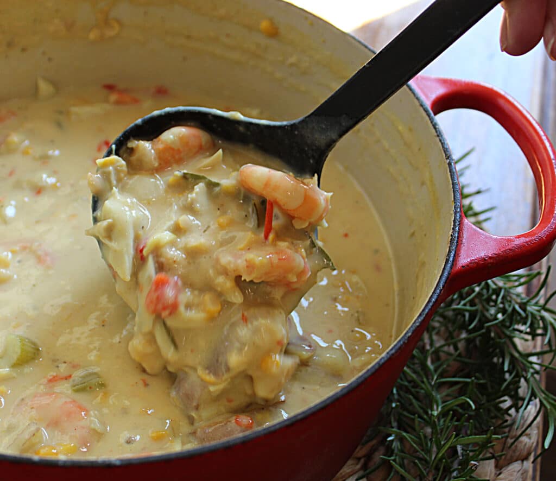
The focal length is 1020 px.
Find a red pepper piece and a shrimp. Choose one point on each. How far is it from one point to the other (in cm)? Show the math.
Red pepper piece: pixel (163, 295), depth: about 40.5 cm
Shrimp: pixel (266, 265), depth: about 40.1 cm
Offset across the image: about 4.3 cm
Depth offset = 40.5 - 40.1 = 0.4 cm
Straight-line distance = sqrt(offset across the image^2 + depth offset^2) = sqrt(4.3^2 + 0.4^2) = 4.3 cm
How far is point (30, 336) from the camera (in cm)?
43.7
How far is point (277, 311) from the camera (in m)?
0.412
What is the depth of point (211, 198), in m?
0.434
